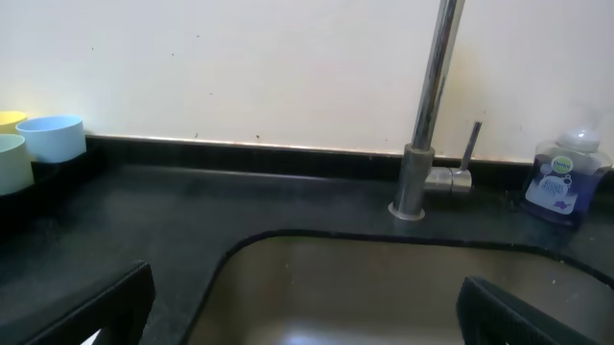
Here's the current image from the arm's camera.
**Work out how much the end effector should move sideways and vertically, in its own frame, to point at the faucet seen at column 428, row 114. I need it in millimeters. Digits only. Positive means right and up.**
[137, -34]

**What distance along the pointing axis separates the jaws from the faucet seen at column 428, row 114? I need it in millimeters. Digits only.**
289

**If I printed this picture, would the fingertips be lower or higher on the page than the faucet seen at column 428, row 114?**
lower

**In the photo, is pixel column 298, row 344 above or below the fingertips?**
below

